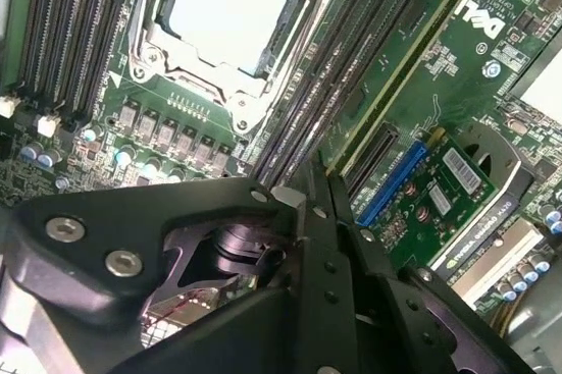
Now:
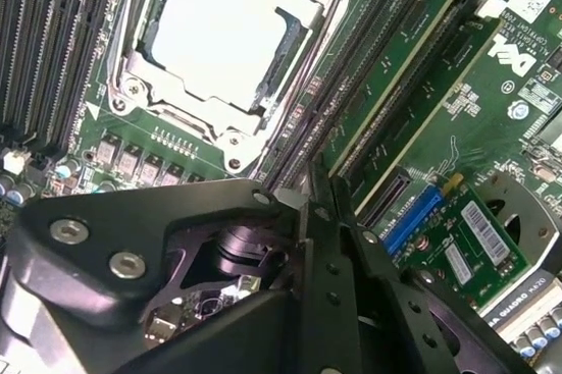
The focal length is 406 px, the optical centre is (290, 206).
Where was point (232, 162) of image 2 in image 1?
[239, 124]
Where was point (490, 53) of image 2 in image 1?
[464, 18]
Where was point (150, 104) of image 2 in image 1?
[167, 71]
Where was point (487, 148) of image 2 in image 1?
[465, 104]
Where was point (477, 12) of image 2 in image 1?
out of view
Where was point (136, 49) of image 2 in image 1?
[155, 21]
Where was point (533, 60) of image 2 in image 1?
[503, 24]
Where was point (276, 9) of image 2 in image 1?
out of view
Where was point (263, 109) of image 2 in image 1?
[267, 74]
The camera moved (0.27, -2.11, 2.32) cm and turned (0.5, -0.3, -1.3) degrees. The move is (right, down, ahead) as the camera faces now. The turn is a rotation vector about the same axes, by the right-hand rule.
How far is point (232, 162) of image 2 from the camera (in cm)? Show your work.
Same point in image 1: (239, 124)
Lens distortion: small
With the camera's turn undone = (239, 124) rotated by (-0.5, 0.3, 1.3) degrees = (243, 127)
Disparity in y = 127 - 162 = -35 px
Pixels from centre = 127 - 206 = -79 px
Depth = (focal length * move down - pixels from centre * move ahead) / disparity = (406 * (-2.11) - (-79) * 2.32) / (-35) = (-856.66 - (-183.28)) / (-35) = -673.38 / (-35) = 19.2 cm
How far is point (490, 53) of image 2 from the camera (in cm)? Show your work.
Same point in image 1: (464, 18)
Lens distortion: small
With the camera's turn undone = (464, 18) rotated by (-0.5, 0.3, 1.3) degrees = (470, 26)
Disparity in y = 26 - 53 = -27 px
Pixels from centre = 26 - 206 = -180 px
Depth = (focal length * move down - pixels from centre * move ahead) / disparity = (406 * (-2.11) - (-180) * 2.32) / (-27) = (-856.66 - (-417.6)) / (-27) = -439.06 / (-27) = 16.3 cm
